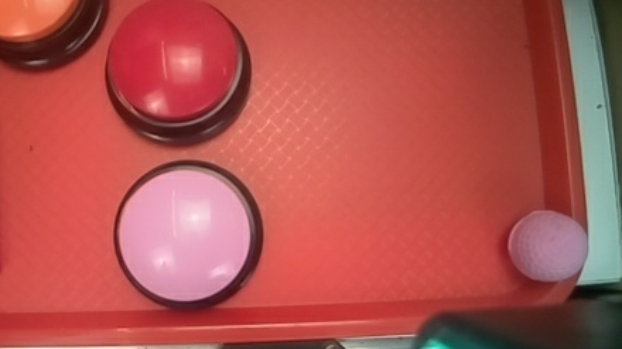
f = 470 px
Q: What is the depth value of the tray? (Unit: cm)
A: 28.5
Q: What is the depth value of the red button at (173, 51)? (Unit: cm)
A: 24.6
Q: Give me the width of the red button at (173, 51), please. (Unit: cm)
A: 6.9
